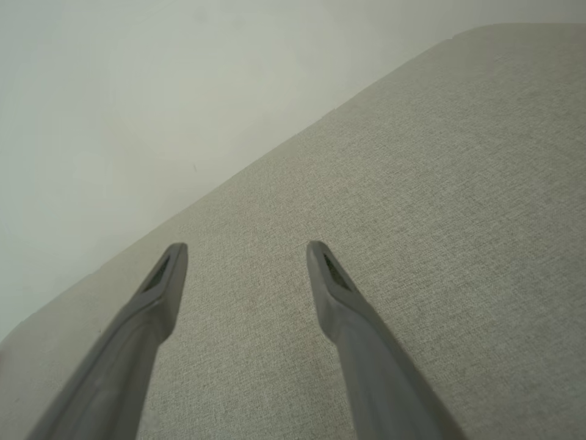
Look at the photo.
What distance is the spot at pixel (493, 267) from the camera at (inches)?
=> The depth is 6.8 inches.
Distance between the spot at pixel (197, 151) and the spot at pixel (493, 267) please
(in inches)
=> Estimated: 22.8 inches.
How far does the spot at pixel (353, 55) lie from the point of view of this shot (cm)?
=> The depth is 60.3 centimetres.
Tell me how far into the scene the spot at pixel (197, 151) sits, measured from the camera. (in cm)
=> The spot at pixel (197, 151) sits about 62.9 centimetres away.
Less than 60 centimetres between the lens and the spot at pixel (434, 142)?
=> Yep
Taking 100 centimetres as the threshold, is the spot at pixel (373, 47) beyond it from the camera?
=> Nope
